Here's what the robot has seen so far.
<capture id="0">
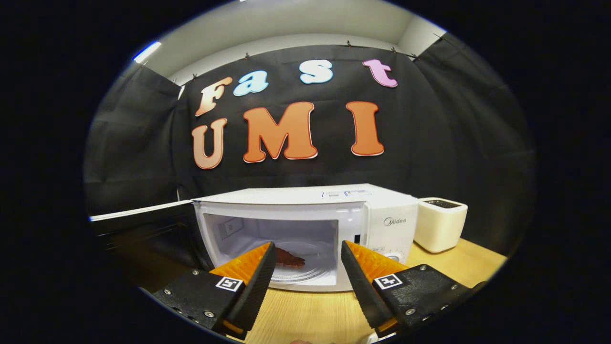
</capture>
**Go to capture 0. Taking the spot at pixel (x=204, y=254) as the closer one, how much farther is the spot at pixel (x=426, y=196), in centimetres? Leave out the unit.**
32.5

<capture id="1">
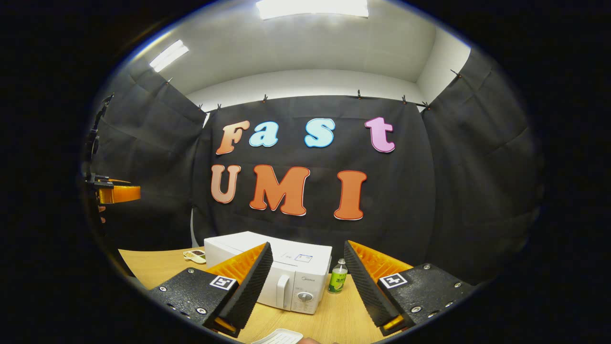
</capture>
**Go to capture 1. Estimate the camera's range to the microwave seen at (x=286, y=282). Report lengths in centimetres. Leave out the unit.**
28.1

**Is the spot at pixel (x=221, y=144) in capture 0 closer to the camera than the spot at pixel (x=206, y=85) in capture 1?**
yes

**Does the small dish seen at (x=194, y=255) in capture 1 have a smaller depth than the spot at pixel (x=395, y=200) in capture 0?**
no

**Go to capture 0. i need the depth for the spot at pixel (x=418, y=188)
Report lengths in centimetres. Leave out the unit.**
57.1

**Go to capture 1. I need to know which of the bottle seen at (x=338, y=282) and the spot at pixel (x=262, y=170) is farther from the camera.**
spot at pixel (x=262, y=170)

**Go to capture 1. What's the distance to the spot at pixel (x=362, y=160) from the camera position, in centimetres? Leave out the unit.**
77.2

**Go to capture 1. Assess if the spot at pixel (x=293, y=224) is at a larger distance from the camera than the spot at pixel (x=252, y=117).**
no

